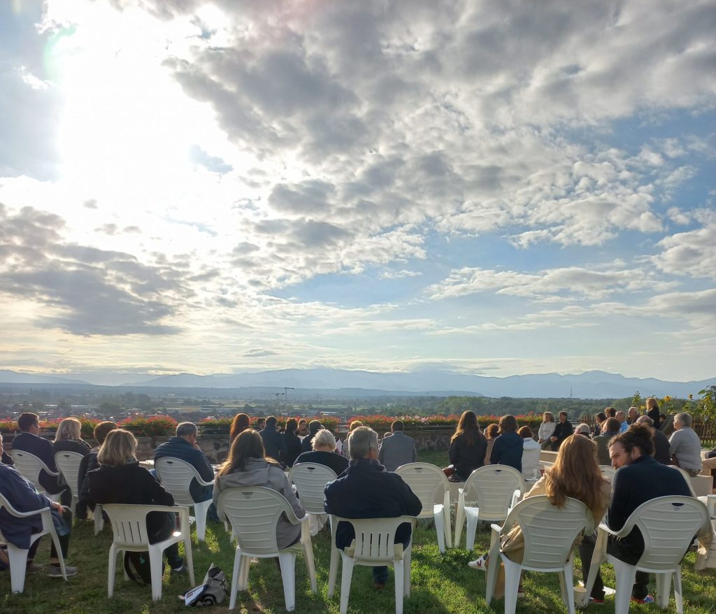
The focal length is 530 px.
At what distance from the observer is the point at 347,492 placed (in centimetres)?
395

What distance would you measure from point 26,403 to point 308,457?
782 inches

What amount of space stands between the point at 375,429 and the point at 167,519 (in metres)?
9.42

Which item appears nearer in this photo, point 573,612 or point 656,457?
point 573,612

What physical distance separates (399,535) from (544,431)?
906 cm

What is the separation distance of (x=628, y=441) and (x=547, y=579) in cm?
162

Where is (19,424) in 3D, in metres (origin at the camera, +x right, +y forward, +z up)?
(-4.20, 6.60, -1.46)

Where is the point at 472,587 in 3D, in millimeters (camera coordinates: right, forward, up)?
(956, 4453, -2343)

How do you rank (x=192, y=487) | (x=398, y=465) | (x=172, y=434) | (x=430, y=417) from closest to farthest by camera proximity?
(x=192, y=487) → (x=398, y=465) → (x=172, y=434) → (x=430, y=417)

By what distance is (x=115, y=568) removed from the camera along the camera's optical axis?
4.66 metres

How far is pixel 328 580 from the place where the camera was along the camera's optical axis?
4551 millimetres

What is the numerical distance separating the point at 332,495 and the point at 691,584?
3.25 metres

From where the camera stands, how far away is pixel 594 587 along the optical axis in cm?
415

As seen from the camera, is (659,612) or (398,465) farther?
(398,465)

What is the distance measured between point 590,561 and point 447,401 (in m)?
30.6

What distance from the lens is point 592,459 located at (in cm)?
364

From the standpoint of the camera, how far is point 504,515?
5.60 meters

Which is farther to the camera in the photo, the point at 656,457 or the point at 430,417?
the point at 430,417

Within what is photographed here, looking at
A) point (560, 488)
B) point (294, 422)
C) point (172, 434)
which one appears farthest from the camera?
point (172, 434)

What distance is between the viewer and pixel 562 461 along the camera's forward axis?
3648 millimetres

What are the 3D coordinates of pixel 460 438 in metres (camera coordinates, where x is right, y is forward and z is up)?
(1.31, 6.80, -1.68)

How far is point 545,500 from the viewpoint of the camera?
3.58m

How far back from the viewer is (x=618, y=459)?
156 inches
